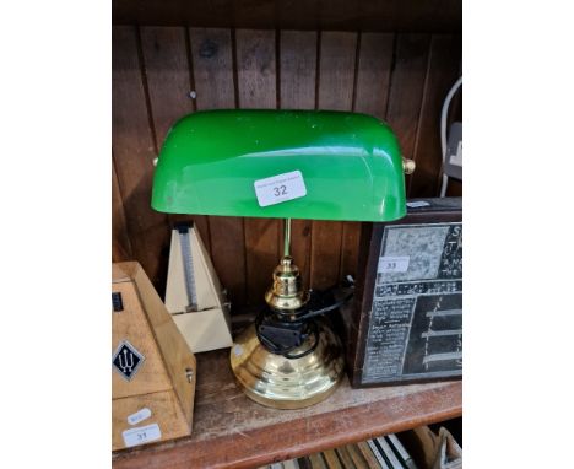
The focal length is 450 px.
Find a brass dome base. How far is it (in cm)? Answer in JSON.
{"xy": [286, 371], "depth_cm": 63.0}
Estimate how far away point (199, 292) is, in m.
0.687
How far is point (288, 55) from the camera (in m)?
0.651
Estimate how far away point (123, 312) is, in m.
0.511
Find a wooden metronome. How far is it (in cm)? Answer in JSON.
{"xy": [146, 365], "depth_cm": 53.7}
